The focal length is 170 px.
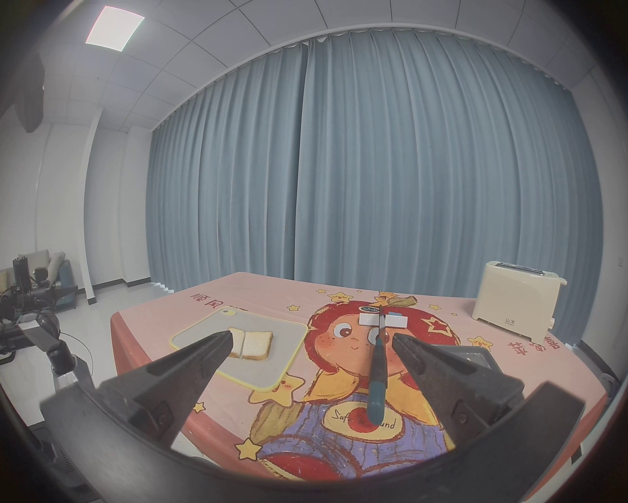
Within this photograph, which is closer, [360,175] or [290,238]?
[360,175]

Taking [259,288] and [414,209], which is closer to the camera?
[259,288]

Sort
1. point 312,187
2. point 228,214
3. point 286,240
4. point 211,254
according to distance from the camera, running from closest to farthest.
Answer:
point 312,187 → point 286,240 → point 228,214 → point 211,254

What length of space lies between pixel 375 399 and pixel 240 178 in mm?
1648

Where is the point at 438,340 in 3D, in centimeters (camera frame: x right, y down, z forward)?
(27.0, 19.3, 29.6)

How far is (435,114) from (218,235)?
2039mm

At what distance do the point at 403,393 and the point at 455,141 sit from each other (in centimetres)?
131.6

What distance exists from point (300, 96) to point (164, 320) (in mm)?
1632

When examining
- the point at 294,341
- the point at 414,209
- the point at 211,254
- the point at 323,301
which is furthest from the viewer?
the point at 211,254

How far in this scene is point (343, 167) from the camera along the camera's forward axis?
1087 mm

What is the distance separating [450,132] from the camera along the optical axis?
29.85 inches

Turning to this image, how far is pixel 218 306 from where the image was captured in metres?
0.448

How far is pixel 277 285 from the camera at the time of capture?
650mm

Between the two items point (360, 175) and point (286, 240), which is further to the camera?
point (286, 240)

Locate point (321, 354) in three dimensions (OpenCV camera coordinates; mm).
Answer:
(13, 189, 287)

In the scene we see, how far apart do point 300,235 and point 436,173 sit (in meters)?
0.995

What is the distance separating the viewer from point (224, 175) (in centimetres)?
142.9

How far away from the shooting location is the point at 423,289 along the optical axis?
39.13 inches

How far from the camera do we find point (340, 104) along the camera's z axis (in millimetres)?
989

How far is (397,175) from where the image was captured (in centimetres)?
94.7

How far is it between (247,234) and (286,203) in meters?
0.466

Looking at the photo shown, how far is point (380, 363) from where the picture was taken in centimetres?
19.1

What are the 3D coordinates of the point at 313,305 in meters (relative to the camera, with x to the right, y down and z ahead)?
(-0.003, 0.157, 0.490)
